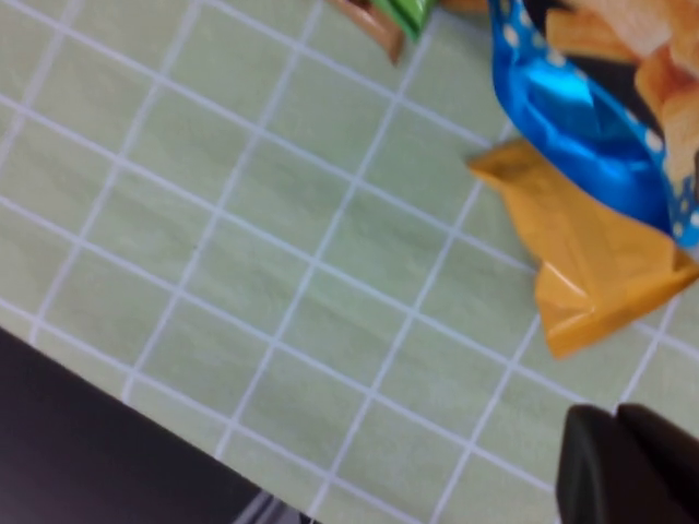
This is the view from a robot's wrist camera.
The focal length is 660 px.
depth of the blue bag @ (578,115) Around 9.5 in.
What distance separates the orange packet @ (590,262) from the camera? Around 10.4 in.
What's the range from the camera to the spot at (439,57)? Around 11.5 in.
Identify whichever of the spot at (652,100) and the spot at (145,292) lies farther from the camera. The spot at (145,292).
How far into the scene is the spot at (47,202), counting from the camera? Around 11.7 in.
In this picture, how far from the camera is the spot at (547,39)? Around 8.7 in.
What's the camera depth reading for the spot at (37,282)? Around 11.7 in.
